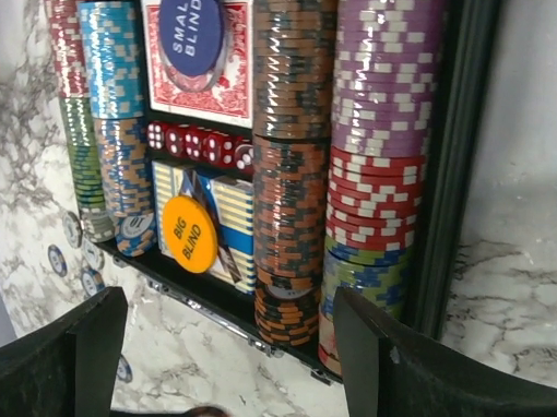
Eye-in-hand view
The briefcase seen at <453, 134> is positioned to the gripper's right.
The axial distance from the jaws to the briefcase seen at <453, 134> is 5.2 centimetres.
